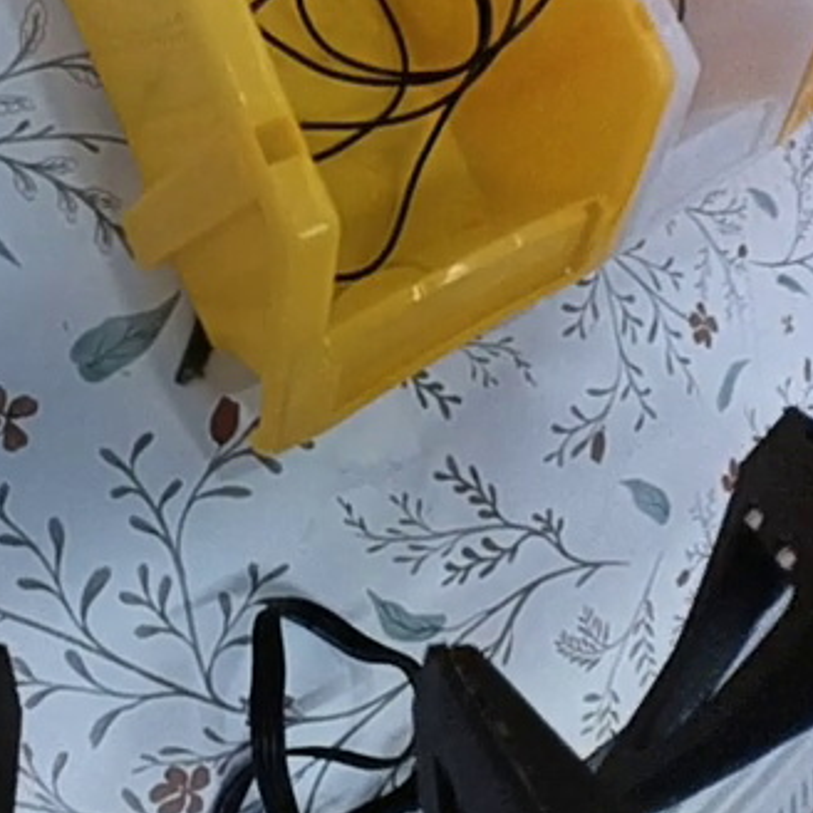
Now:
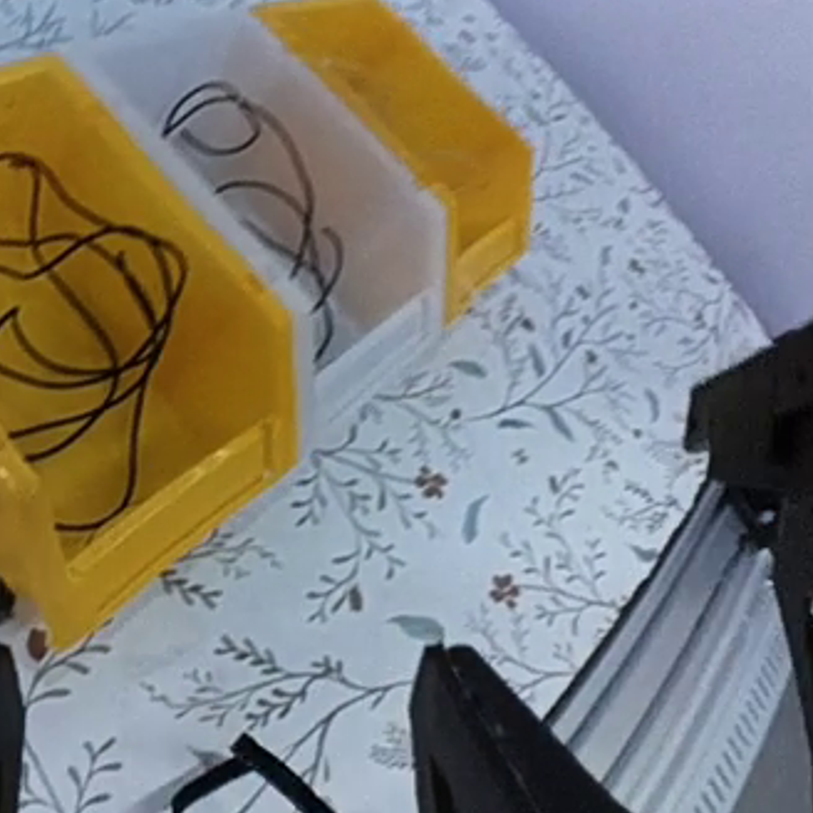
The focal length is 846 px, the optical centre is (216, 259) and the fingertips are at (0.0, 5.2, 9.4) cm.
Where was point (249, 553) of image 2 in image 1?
[503, 356]
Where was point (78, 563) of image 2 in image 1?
[342, 330]
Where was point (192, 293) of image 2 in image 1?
[561, 1]
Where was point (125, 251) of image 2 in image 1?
out of view
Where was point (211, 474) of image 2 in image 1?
[522, 250]
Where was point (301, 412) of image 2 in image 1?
[635, 201]
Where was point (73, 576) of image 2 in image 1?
[329, 346]
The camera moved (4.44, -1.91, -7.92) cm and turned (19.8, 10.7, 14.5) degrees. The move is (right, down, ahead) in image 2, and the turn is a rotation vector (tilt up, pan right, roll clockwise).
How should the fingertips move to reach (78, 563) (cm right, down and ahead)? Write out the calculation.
Same point in image 1: (342, 330)
Lens distortion: significant, but it mostly cancels in the depth
Without the rotation = (342, 330) rotated by (-19.8, -10.7, -14.5) degrees = (241, 623)
Parallax in x = 241 - 78 = 163 px
Pixels from centre = 241 - 216 = 25 px
Depth = (focal length * move right - pixels from centre * move ahead) / parallax = (846 * 4.44 - 25 * (-7.92)) / 163 = (3756.24 - (-198)) / 163 = 3954.24 / 163 = 24.3 cm
Right of the camera: about -4.2 cm
Down from the camera: about 9.2 cm
Offset = (right, down, depth) - fingertips = (-4.2, 9.2, 24.3) - (0.0, 5.2, 9.4) = (-4.2, 4.0, 14.9) cm
Would the fingertips close on that exact spot? no
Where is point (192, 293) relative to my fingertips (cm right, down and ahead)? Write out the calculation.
Same point in image 1: (561, 1)
Lens distortion: too large to triangulate
Depth by eye: about 29.9 cm
Right of the camera = (x - centre x) * depth / focal length = (192 - 216) * 29.9 / 846 = -0.8 cm
Down from the camera = (y - centre y) * depth / focal length = (293 - 259) * 29.9 / 846 = 1.2 cm
Offset = (right, down, depth) - fingertips = (-0.8, 1.2, 29.9) - (0.0, 5.2, 9.4) = (-0.8, -4.0, 20.5) cm
Would the fingertips close on that exact spot? no
